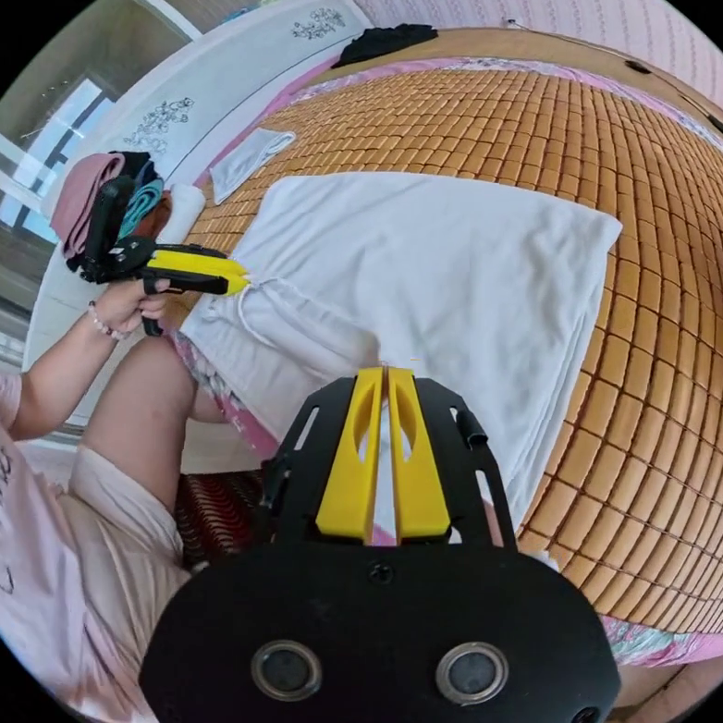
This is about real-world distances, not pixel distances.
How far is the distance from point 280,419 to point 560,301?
260 mm

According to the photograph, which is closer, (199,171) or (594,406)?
(594,406)

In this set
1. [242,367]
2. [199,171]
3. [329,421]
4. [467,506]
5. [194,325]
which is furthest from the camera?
[199,171]

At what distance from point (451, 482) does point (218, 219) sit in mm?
613

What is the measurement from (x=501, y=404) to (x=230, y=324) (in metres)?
0.314

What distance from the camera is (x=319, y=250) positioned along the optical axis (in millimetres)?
275

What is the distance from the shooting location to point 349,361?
220 mm

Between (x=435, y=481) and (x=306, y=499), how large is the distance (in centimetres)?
3.6

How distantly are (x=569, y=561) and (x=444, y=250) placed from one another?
0.270 metres

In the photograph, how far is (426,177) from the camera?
23.5 cm

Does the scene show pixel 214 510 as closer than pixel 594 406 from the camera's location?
No

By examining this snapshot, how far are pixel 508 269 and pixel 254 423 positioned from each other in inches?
11.59

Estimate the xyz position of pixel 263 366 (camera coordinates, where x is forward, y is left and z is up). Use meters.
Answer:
(0.264, 0.103, -0.005)

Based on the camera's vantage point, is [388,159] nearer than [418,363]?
No

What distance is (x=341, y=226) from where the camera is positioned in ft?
0.896

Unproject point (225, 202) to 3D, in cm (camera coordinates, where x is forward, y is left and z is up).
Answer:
(48.5, 31.4, 36.0)

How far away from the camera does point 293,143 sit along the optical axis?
1.459 ft

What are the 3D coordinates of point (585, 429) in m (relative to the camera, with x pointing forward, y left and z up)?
(0.132, -0.153, -0.046)

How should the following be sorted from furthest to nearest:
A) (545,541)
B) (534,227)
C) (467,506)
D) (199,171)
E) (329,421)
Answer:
(199,171)
(534,227)
(545,541)
(329,421)
(467,506)

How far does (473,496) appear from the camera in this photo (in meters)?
0.060

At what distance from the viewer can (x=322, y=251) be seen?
0.896ft

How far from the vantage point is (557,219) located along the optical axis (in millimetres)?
162

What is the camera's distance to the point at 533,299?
166 millimetres
